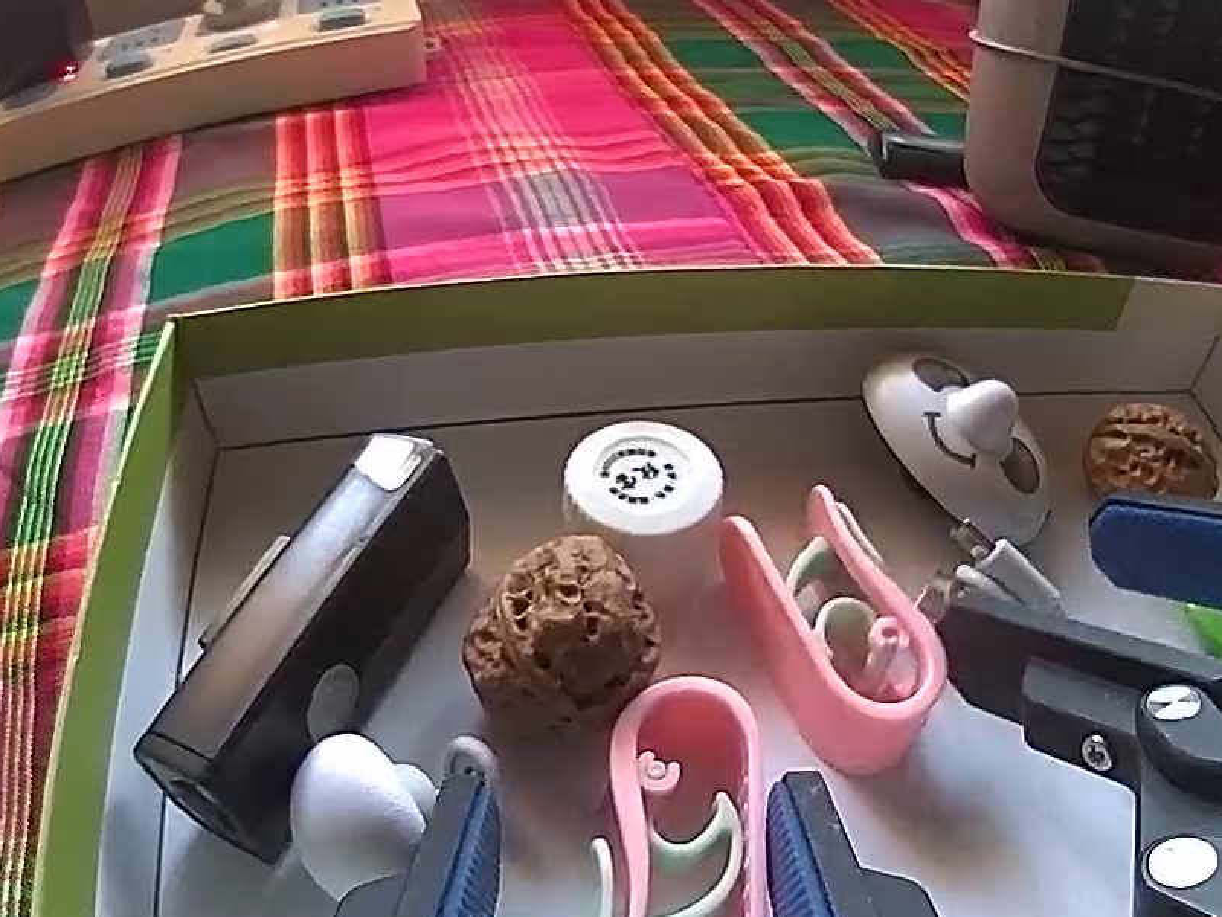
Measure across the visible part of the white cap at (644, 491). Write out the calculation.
Physical size ≈ 3.0 cm
Edges: (586, 438), (716, 556)
Size in pixels = sqrt((716 - 586)^2 + (556 - 438)^2) = 176 px
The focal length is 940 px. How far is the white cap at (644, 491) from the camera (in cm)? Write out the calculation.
Distance from the camera = focal length * physical size / size in pixels = 940 * 3.0 / 176 = 16.0 cm
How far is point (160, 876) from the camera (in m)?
0.125
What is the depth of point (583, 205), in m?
0.250
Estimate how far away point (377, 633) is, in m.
0.137
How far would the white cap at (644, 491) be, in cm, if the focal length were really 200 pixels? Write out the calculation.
Distance from the camera = focal length * physical size / size in pixels = 200 * 3.0 / 176 = 3.4 cm
